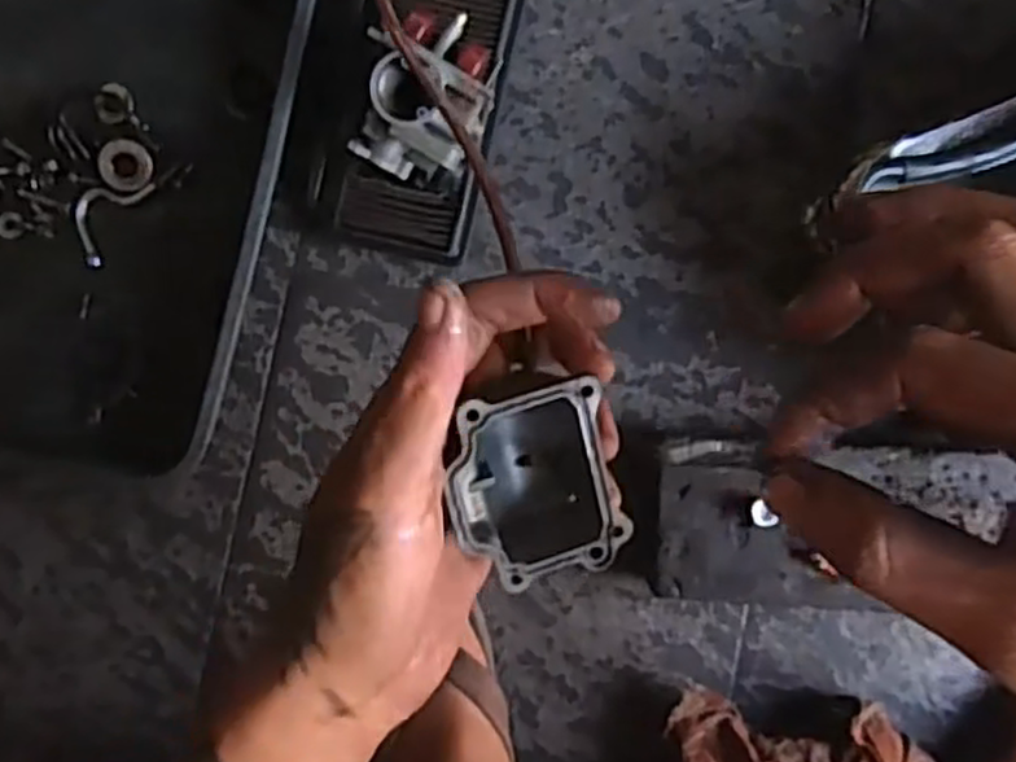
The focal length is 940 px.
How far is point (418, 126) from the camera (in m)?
0.46
